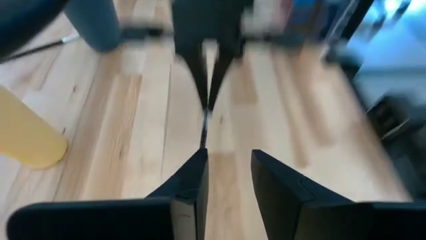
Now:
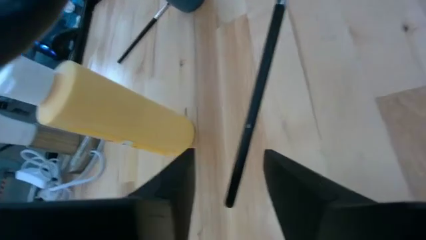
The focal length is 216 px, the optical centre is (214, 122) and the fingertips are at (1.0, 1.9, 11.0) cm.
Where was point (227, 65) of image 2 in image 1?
[115, 105]
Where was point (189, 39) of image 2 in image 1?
[89, 73]
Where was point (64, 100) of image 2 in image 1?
out of view
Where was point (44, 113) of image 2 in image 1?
out of view
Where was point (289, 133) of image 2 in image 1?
[143, 165]
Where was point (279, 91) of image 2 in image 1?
[146, 135]
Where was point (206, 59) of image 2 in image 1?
[98, 94]
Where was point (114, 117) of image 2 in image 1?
out of view
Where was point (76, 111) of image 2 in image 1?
out of view
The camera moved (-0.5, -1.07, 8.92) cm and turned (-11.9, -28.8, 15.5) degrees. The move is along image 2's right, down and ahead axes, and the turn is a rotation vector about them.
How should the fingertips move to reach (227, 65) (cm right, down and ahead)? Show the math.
In image 1: (115, 105)
Lens distortion: small
With the camera's turn undone = (115, 105) rotated by (11.9, 28.8, -15.5) degrees = (221, 73)
Parallax in y = 73 - 65 = 8 px, too small to triangulate
Depth by eye ≈ 24.9 cm
Right of the camera = (x - centre x) * depth / focal length = (227 - 214) * 24.9 / 216 = 1.5 cm
Down from the camera = (y - centre y) * depth / focal length = (65 - 122) * 24.9 / 216 = -6.6 cm
From the fingertips = (right, down, depth) - fingertips = (1.5, -6.6, 24.9) - (1.0, 1.9, 11.0) = (0.5, -8.5, 13.9) cm
Is that point where the fingertips would close? no
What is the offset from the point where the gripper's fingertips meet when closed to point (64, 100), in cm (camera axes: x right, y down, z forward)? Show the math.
In image 1: out of view, so can't triangulate
Depth by eye ≈ 13.8 cm
Right of the camera = (x - centre x) * depth / focal length = (64 - 214) * 13.8 / 216 = -9.6 cm
Down from the camera = (y - centre y) * depth / focal length = (100 - 122) * 13.8 / 216 = -1.4 cm
From the fingertips = (right, down, depth) - fingertips = (-9.6, -1.4, 13.8) - (1.0, 1.9, 11.0) = (-10.6, -3.3, 2.8) cm
Is that point where the fingertips would close? no
